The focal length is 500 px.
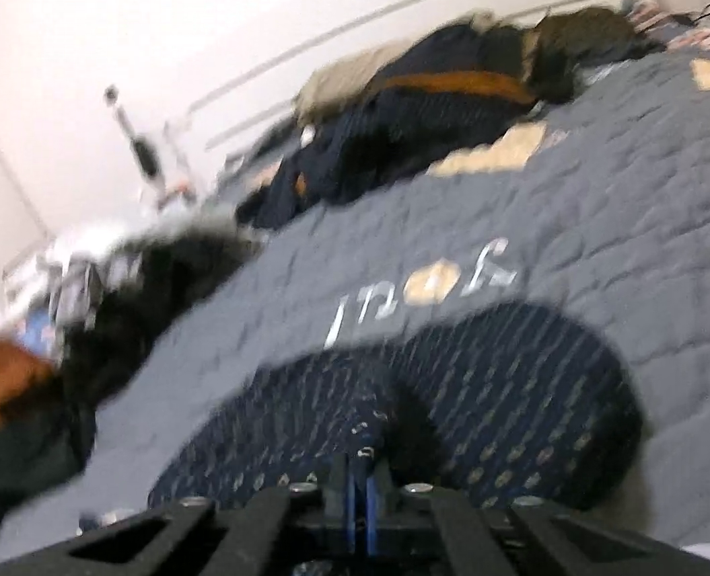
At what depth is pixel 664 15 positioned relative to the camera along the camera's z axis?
46.77 inches

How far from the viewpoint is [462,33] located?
943 mm

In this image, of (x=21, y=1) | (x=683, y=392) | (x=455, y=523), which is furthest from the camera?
(x=21, y=1)

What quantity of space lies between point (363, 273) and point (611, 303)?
0.30m

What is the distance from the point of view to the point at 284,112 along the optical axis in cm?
173.5

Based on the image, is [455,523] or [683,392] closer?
[455,523]

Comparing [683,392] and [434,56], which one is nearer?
[683,392]

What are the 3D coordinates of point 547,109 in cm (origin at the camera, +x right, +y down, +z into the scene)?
(35.9, -34.5, 85.7)

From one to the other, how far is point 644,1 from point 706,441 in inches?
65.65

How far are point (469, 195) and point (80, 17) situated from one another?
1975mm

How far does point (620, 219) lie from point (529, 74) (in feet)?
1.85

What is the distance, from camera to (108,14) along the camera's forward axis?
1669 millimetres

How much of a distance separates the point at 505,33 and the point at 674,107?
45.3 cm

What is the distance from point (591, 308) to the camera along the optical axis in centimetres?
36.9

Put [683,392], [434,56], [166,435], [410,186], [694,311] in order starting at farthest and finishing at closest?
[434,56]
[410,186]
[166,435]
[694,311]
[683,392]

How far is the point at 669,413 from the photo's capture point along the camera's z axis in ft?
0.83

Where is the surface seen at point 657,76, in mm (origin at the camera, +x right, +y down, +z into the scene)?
(582, -431, 784)

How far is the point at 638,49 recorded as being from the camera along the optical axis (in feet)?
3.13

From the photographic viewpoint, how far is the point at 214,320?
0.67 metres

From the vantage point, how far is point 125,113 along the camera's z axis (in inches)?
74.91

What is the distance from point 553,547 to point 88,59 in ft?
7.66

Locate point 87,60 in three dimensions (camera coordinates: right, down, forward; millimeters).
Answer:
(-1145, -1020, 1788)

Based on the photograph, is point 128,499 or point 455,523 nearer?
point 455,523
